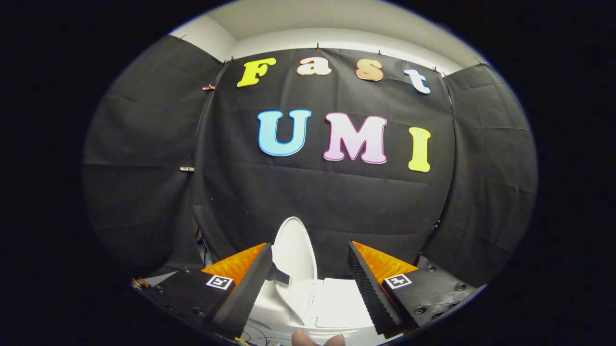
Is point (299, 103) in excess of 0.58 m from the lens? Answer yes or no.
Yes
